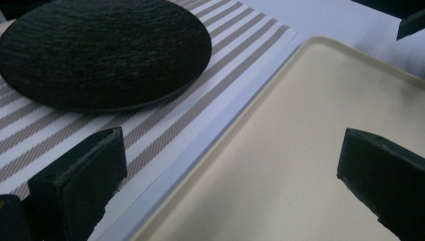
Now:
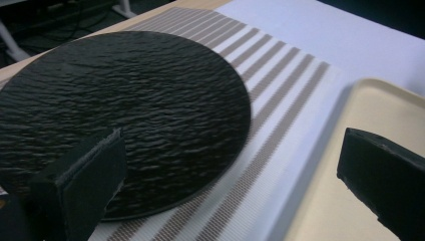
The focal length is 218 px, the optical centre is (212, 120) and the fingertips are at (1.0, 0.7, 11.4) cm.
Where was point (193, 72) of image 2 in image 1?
[168, 26]
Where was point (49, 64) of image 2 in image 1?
[45, 14]
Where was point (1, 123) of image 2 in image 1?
[9, 51]
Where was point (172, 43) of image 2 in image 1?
[152, 3]
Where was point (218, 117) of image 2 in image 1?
[184, 58]
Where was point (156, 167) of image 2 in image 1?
[132, 87]
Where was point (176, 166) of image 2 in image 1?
[147, 87]
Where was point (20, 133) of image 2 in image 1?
[24, 59]
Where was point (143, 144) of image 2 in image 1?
[123, 73]
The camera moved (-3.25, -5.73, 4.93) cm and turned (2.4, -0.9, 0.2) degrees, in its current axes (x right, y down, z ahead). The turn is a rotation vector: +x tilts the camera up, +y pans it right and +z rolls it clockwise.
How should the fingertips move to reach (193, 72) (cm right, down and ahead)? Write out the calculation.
Same point in image 1: (168, 26)
Lens distortion: small
With the camera's turn undone = (168, 26) rotated by (-2.4, 0.9, -0.2) degrees = (172, 37)
Parallax in y = 37 − 72 = -35 px
Pixels from centre = 37 − 120 = -83 px
Depth = (focal length × move down − pixels from centre × move ahead) ÷ parallax = (218 × (-5.73) − (-83) × 4.93) ÷ (-35) = (-1249.14 − (-409.19)) ÷ (-35) = -839.95 ÷ (-35) = 24.0 cm
Right of the camera = (x − centre x) × depth ÷ focal length = (193 − 212) × 24.0 ÷ 218 = -2.1 cm
Down from the camera = (y − centre y) × depth ÷ focal length = (72 − 120) × 24.0 ÷ 218 = -5.3 cm
Offset = (right, down, depth) − fingertips = (-2.1, -5.3, 24.0) − (1.0, 0.7, 11.4) = (-3.1, -6.0, 12.6) cm
Between the fingers? no
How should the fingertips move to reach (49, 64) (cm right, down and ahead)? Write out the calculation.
Same point in image 1: (45, 14)
Lens distortion: small
With the camera's turn undone = (45, 14) rotated by (-2.4, 0.9, -0.2) degrees = (53, 27)
Parallax in y = 27 − 64 = -37 px
Pixels from centre = 27 − 120 = -93 px
Depth = (focal length × move down − pixels from centre × move ahead) ÷ parallax = (218 × (-5.73) − (-93) × 4.93) ÷ (-37) = (-1249.14 − (-458.49)) ÷ (-37) = -790.65 ÷ (-37) = 21.4 cm
Right of the camera ≈ -16.2 cm
Down from the camera ≈ -5.5 cm
Offset = (right, down, depth) − fingertips = (-16.2, -5.5, 21.4) − (1.0, 0.7, 11.4) = (-17.2, -6.2, 10.0) cm
Between the fingers? no
